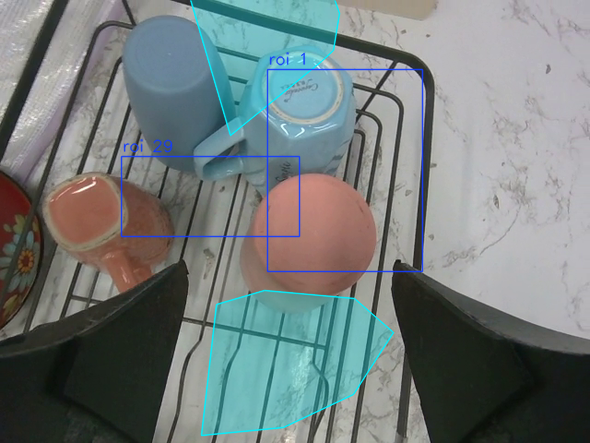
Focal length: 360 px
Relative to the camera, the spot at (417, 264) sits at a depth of 219 millimetres.
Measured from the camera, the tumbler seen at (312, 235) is 171 millimetres away.
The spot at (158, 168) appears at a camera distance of 324 millimetres.
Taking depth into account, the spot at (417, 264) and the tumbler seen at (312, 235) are 84 millimetres apart.
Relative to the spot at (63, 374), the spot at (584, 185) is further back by 303 millimetres.
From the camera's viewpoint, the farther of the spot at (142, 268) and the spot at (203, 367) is the spot at (203, 367).
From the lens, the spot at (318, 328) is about 314 millimetres away.
